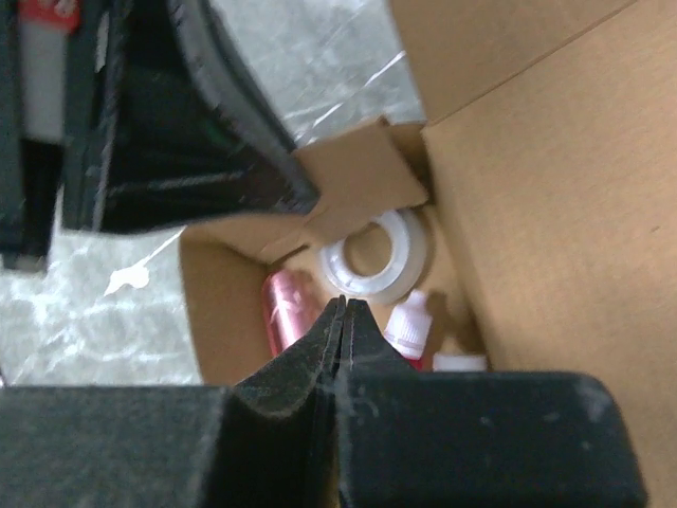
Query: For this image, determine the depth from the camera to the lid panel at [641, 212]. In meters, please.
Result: 0.11 meters
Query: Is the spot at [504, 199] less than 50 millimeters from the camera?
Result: no
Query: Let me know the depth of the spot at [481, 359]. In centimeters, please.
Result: 17 centimeters
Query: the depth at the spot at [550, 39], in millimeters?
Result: 122 millimeters
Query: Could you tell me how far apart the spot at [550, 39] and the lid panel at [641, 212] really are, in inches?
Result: 2 inches
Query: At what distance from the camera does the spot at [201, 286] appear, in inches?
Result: 8 inches
